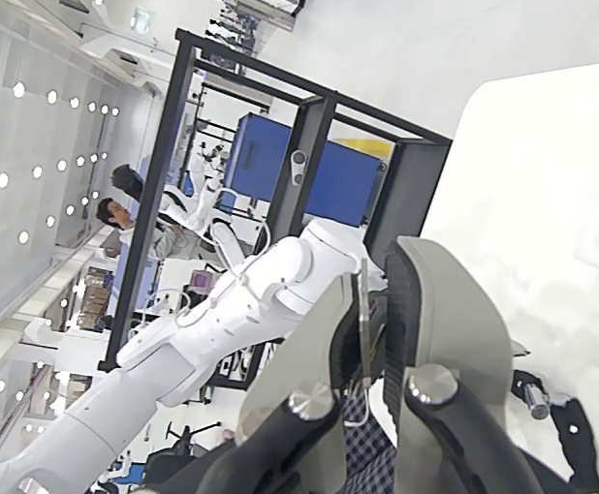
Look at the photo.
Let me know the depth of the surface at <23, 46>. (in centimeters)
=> It's roughly 575 cm from the lens.
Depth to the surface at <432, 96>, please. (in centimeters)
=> I'd estimate 228 cm.
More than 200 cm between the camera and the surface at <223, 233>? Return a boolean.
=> True
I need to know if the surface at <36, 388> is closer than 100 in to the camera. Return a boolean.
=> False
